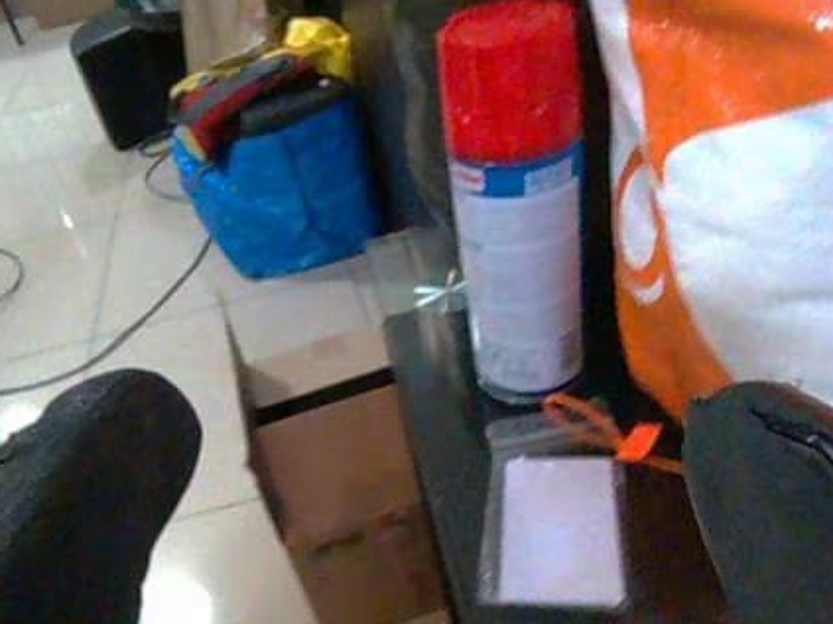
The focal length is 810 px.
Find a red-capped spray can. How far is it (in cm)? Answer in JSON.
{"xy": [505, 52], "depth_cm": 30.5}
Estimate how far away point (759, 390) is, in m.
0.088
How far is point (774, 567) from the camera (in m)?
0.079
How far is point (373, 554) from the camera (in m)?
0.857
